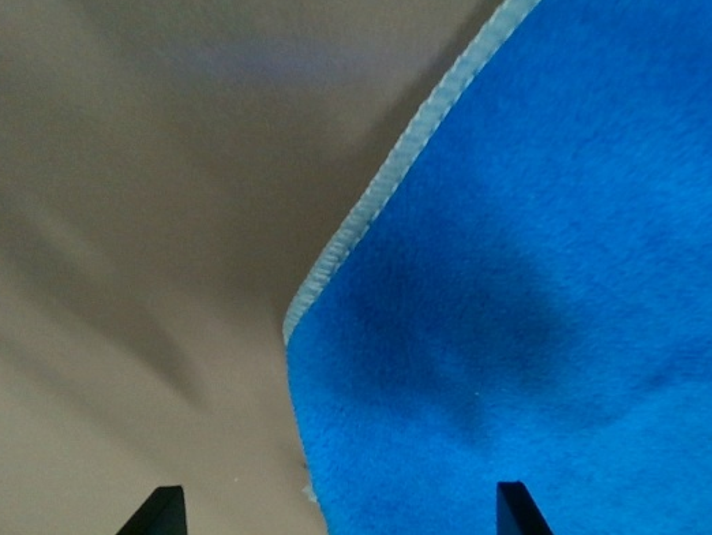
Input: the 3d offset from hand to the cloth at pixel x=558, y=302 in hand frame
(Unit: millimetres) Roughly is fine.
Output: 57 millimeters right, 62 millimeters up, 22 millimeters back
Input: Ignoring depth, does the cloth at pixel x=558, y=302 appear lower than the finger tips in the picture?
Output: no
